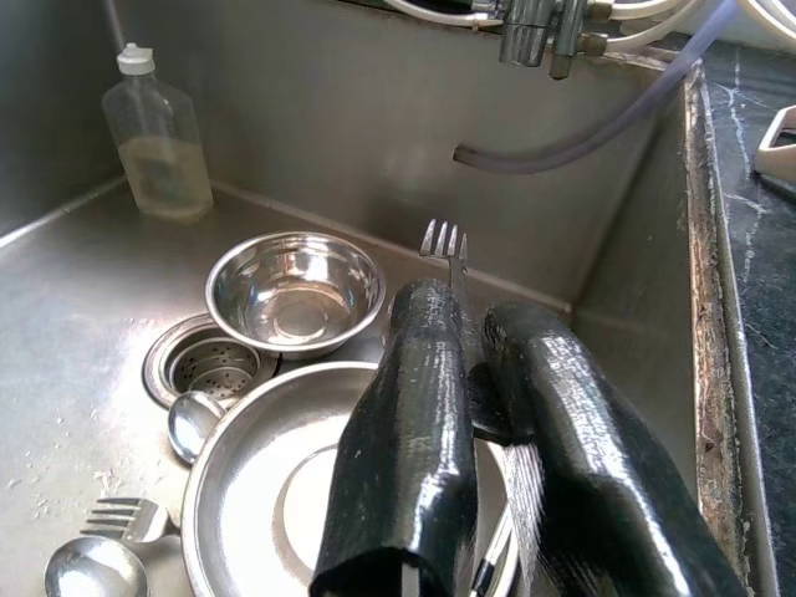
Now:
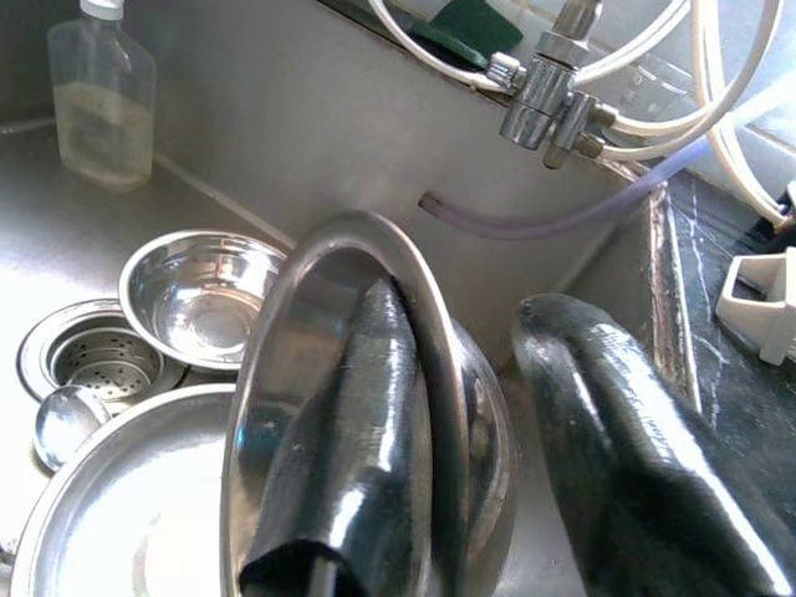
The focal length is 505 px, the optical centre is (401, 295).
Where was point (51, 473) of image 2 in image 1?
[190, 465]
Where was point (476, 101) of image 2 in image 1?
[482, 40]
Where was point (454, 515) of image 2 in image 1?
moved
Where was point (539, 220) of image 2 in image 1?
[575, 140]
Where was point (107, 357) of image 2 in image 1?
[213, 365]
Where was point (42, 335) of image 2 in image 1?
[157, 355]
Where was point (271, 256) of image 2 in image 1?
[328, 243]
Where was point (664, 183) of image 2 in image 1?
[698, 61]
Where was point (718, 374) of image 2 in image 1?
[755, 225]
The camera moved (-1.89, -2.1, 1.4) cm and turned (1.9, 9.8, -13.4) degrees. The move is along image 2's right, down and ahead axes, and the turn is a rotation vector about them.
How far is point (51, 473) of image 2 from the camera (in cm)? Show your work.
In image 1: (190, 465)
Lens distortion: small
With the camera's turn undone = (190, 465) rotated by (-1.9, -9.8, 13.4) degrees = (36, 431)
Parallax in y = 431 - 473 = -42 px
Pixels from centre = 431 - 295 = 136 px
Depth = (focal length * move down - pixels from centre * move ahead) / parallax = (505 * (-2.1) - 136 * 1.4) / (-42) = (-1060.5 - 190.4) / (-42) = -1250.9 / (-42) = 29.8 cm
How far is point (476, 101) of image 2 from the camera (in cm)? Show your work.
In image 1: (482, 40)
Lens distortion: small
With the camera's turn undone = (482, 40) rotated by (-1.9, -9.8, 13.4) degrees = (448, 81)
Parallax in x = 448 - 476 = -28 px
Pixels from centre = 448 - 401 = 47 px
Depth = (focal length * move right - pixels from centre * move ahead) / parallax = (505 * (-1.89) - 47 * 1.4) / (-28) = (-954.45 - 65.8) / (-28) = -1020.25 / (-28) = 36.4 cm
